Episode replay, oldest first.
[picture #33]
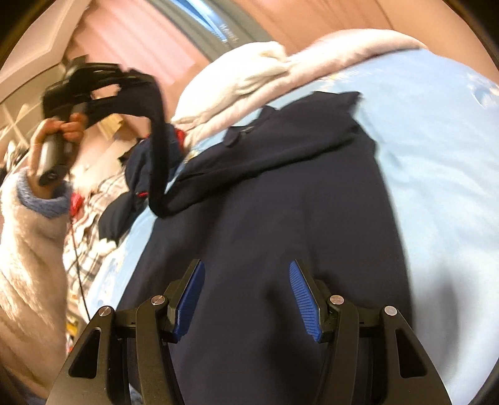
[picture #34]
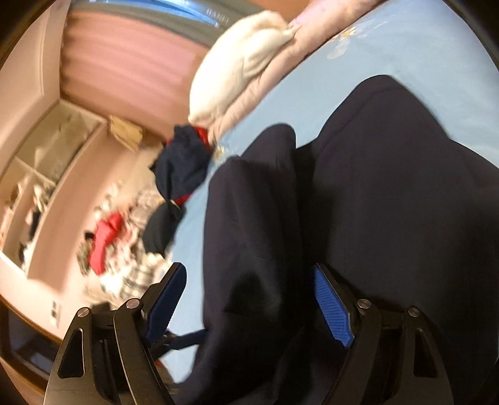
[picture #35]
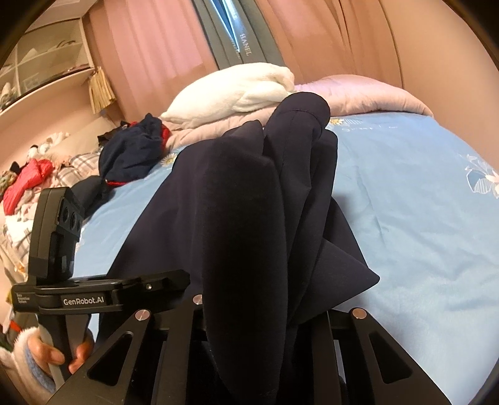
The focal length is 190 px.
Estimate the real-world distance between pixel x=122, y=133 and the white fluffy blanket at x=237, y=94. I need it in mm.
about 464 mm

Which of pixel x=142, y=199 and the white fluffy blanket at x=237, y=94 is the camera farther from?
the white fluffy blanket at x=237, y=94

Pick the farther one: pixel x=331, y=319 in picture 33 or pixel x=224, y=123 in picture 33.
pixel x=224, y=123 in picture 33

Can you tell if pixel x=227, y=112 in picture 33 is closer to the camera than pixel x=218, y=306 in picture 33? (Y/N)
N

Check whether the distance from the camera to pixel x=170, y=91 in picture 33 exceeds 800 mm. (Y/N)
Y

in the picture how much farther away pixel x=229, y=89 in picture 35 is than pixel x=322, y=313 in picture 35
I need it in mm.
about 499 mm

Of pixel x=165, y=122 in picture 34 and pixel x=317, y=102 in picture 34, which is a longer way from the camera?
pixel x=165, y=122 in picture 34

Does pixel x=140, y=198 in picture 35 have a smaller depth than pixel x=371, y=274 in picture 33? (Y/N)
N

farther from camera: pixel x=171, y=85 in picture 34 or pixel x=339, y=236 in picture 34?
pixel x=171, y=85 in picture 34

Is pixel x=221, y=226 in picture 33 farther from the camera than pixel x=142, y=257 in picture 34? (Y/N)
N

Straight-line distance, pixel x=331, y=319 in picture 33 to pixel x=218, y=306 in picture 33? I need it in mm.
about 137 mm

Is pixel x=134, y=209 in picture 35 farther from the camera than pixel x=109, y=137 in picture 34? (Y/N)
N

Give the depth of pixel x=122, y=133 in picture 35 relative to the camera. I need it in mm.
about 590 mm

